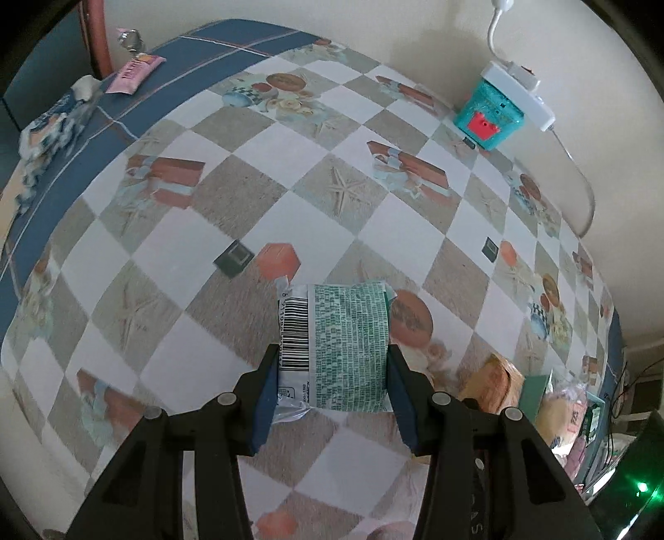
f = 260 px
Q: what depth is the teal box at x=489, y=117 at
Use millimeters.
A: 236mm
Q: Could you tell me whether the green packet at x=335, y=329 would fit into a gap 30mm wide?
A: no
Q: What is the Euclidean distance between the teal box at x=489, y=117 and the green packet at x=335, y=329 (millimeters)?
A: 346mm
